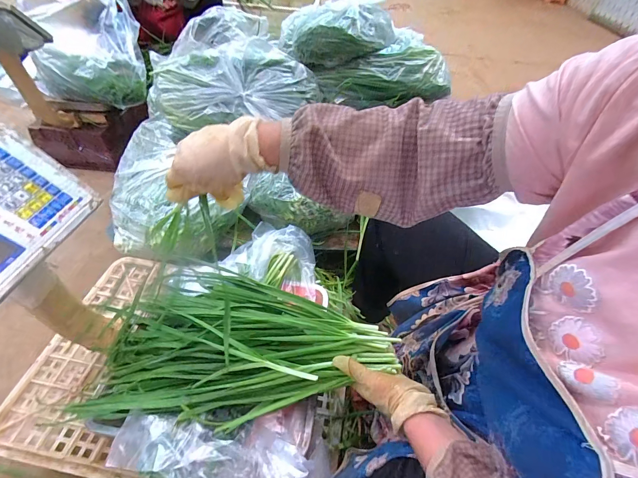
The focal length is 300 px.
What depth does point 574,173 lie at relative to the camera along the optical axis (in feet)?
0.703

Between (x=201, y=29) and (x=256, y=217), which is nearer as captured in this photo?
(x=256, y=217)

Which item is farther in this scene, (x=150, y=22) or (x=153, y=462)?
(x=150, y=22)

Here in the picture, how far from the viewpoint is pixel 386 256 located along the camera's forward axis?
982mm

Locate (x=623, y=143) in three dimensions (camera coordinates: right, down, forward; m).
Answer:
(0.190, -0.060, 0.190)

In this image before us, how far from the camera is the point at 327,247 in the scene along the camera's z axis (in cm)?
84.3

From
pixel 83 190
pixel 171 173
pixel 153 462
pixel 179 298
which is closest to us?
pixel 171 173

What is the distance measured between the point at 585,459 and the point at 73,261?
131.3 centimetres

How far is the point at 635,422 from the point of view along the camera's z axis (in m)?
0.176

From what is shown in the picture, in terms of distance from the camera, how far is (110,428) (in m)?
0.435

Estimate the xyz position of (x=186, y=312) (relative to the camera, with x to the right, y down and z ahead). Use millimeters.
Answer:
(-215, 120, 492)

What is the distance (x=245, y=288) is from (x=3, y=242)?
0.305 meters

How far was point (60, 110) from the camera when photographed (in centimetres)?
108.4

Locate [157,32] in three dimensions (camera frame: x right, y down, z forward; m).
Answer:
(-0.806, -1.034, 1.516)

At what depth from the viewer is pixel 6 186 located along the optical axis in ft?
1.222

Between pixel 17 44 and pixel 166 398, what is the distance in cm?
108.0

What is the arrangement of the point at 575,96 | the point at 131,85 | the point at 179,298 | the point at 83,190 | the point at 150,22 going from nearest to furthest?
the point at 575,96, the point at 83,190, the point at 179,298, the point at 131,85, the point at 150,22

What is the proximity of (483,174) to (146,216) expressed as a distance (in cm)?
69.8

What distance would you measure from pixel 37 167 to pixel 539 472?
617mm

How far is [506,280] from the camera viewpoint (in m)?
0.287

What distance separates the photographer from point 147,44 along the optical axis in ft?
4.770

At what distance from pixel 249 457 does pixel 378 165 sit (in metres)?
0.390

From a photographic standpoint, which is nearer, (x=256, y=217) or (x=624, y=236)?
(x=624, y=236)
